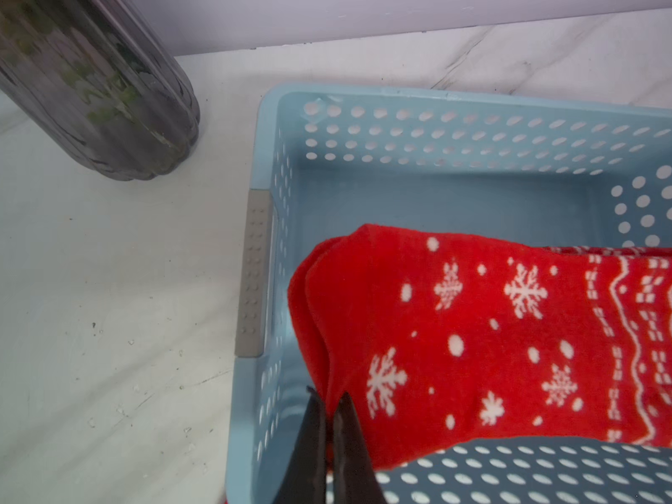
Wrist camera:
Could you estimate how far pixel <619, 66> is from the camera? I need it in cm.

29.7 cm

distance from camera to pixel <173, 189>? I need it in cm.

23.3 cm

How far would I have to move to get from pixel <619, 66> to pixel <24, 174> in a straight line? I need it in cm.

57.0 cm

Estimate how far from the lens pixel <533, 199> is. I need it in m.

0.251 m

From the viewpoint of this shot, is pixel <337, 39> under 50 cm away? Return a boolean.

true

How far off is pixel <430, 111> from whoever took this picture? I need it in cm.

17.4 cm

